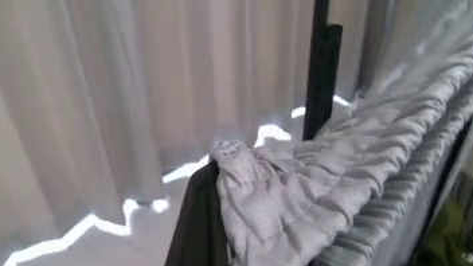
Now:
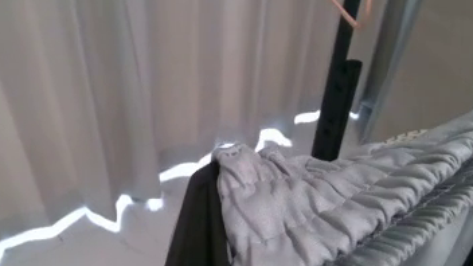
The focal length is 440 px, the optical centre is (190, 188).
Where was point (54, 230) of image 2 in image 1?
[64, 242]
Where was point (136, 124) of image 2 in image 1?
[135, 127]
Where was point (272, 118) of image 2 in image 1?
[269, 115]
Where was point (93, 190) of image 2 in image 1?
[99, 196]
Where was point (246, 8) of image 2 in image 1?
[232, 6]
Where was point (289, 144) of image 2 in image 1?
[288, 138]
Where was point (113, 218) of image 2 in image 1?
[122, 222]
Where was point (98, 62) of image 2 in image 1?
[93, 68]
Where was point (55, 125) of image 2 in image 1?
[56, 133]
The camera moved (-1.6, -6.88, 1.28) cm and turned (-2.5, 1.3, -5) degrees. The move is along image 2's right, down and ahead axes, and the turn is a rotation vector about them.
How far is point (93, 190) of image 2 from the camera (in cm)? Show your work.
In image 1: (99, 196)
Lens distortion: small
Without the rotation = (99, 196) rotated by (2.5, -1.3, 5) degrees = (89, 168)
Shift in y = 168 - 190 = -22 px
Pixels from centre = 168 - 188 = -20 px
Depth = (focal length · move down - pixels from centre · move ahead) / shift = (440 · (-6.88) - (-20) · 1.28) / (-22) = (-3027.2 - (-25.6)) / (-22) = -3001.6 / (-22) = 136.4 cm
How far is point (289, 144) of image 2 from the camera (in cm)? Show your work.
In image 1: (288, 138)
Lens distortion: small
Without the rotation = (288, 138) rotated by (2.5, -1.3, 5) degrees = (283, 127)
Shift in y = 127 - 144 = -17 px
Pixels from centre = 127 - 188 = -61 px
Depth = (focal length · move down - pixels from centre · move ahead) / shift = (440 · (-6.88) - (-61) · 1.28) / (-17) = (-3027.2 - (-78.08)) / (-17) = -2949.12 / (-17) = 173.5 cm
